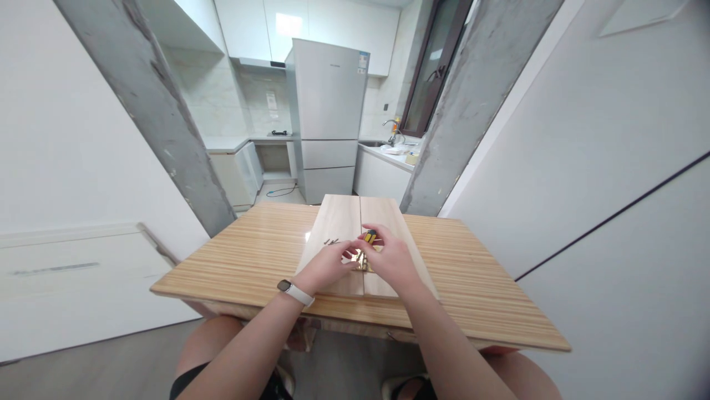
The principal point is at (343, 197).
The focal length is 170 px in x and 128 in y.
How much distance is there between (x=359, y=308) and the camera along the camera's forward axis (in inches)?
14.15

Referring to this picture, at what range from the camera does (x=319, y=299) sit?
38.3cm

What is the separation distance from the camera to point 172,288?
408 millimetres

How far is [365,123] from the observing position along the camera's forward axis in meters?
2.943

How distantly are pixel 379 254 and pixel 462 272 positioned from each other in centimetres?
34.2

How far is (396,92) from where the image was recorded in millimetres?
1972

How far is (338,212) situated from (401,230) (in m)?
0.248

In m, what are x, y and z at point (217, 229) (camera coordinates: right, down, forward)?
(-0.431, 0.144, 0.595)

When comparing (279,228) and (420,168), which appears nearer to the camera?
(279,228)

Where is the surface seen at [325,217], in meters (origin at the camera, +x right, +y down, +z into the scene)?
(-0.066, 0.099, 0.650)

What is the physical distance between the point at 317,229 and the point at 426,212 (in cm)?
60.3

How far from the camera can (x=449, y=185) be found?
0.739 meters

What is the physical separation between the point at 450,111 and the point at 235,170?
5.253 ft

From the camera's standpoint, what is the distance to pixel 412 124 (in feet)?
6.635

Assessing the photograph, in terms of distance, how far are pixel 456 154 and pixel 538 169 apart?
0.850ft

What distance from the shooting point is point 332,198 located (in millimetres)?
810

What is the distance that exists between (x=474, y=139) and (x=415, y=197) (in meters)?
0.450

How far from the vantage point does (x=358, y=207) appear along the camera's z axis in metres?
0.734

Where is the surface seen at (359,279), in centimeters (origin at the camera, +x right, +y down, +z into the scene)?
(3.8, 26.3, 41.8)
